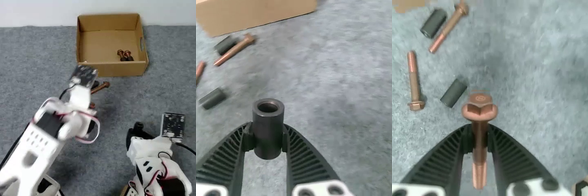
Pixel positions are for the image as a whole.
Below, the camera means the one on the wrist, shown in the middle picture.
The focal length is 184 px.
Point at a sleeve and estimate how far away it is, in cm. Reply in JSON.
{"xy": [268, 123], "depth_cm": 10.8}
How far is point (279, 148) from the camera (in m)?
0.122
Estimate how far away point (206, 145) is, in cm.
24.5
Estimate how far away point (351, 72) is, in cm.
23.4
